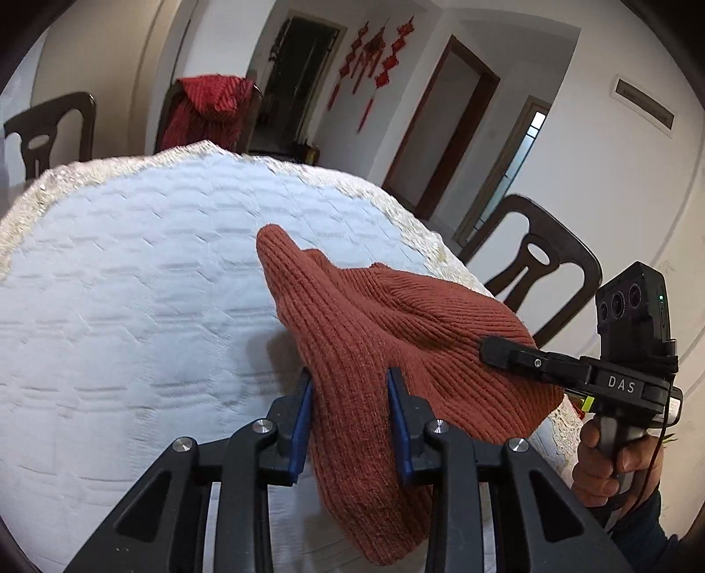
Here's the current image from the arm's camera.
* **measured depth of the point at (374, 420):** 10.0 cm
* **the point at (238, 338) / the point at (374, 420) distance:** 12.7 cm
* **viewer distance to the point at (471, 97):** 211.0 cm
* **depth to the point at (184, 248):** 23.0 cm
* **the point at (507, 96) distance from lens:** 183.2 cm
